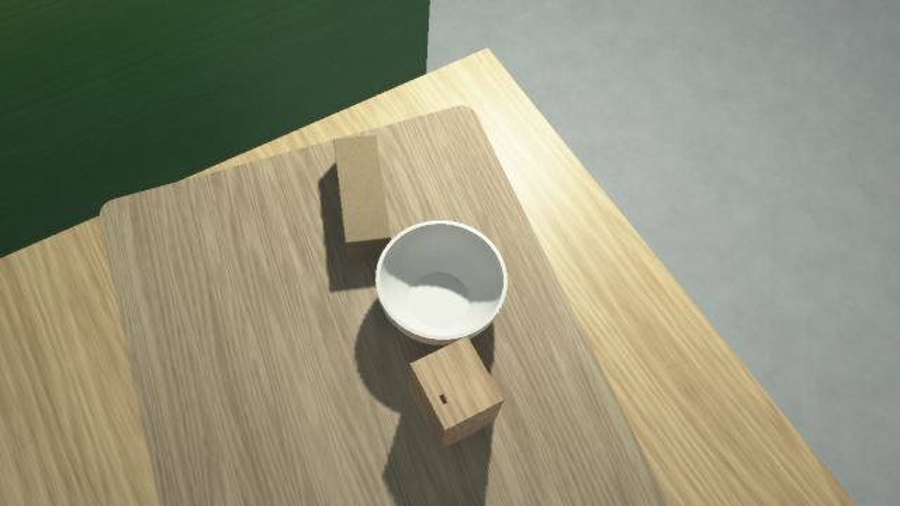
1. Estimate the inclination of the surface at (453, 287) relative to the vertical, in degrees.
about 90°
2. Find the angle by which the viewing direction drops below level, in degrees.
about 62°
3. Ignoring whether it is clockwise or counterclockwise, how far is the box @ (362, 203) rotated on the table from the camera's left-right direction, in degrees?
about 81°
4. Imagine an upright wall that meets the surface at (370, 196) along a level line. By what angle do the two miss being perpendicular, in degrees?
about 0°
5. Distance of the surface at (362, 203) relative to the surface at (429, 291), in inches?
about 4.4 in
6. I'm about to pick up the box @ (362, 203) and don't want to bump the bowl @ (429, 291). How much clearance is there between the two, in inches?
about 0.3 in
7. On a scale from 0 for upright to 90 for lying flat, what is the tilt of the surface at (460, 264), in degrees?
about 47°
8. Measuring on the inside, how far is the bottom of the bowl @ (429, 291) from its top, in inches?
about 2.0 in
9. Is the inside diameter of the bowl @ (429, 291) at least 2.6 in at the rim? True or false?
true
